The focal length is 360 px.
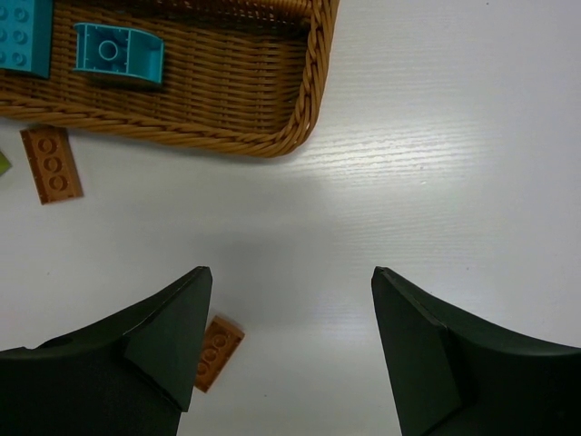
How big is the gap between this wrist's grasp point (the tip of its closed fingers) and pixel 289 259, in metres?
0.16

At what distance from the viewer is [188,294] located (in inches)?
4.61

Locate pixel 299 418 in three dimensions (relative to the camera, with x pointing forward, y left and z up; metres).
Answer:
(0.328, -0.002, -0.181)

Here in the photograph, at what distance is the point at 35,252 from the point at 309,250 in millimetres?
243

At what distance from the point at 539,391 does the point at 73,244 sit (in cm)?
35.1

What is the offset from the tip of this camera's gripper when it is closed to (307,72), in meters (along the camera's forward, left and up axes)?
(0.085, -0.009, 0.120)

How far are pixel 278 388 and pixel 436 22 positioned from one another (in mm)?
342

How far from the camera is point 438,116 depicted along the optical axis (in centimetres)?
29.5

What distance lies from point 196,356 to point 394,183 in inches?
8.88

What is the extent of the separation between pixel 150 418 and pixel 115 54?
9.73 inches

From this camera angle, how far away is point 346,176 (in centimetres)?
30.2

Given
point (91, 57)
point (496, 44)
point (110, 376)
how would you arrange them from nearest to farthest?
point (110, 376) < point (91, 57) < point (496, 44)

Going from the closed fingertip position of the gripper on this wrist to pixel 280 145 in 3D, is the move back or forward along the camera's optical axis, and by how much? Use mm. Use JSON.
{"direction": "forward", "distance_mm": 90}

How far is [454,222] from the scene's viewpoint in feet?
1.00

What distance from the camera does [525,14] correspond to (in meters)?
0.28

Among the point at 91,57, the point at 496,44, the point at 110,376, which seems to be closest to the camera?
the point at 110,376

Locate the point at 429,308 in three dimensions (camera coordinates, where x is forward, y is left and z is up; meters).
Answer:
(0.097, -0.036, -0.023)

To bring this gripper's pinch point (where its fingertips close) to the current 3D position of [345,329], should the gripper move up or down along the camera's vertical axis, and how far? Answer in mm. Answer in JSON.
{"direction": "down", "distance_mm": 73}

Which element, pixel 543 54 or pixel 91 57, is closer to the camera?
pixel 91 57

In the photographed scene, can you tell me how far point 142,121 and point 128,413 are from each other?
214 mm

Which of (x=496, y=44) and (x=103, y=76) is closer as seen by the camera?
(x=103, y=76)

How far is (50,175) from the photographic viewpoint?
0.988 feet

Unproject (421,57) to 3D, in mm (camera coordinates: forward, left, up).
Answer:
(290, -102, 135)

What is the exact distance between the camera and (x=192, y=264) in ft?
1.03

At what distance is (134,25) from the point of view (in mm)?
286

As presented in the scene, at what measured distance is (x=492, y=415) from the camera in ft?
0.21

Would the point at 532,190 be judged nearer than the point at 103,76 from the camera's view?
No
